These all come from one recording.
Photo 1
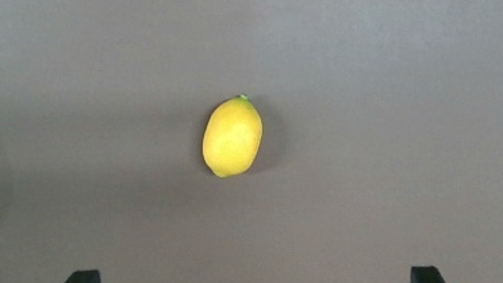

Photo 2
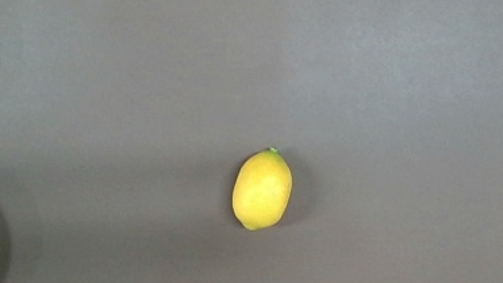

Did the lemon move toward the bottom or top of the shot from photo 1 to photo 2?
bottom
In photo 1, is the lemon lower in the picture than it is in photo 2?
no
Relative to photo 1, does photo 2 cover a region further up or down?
up
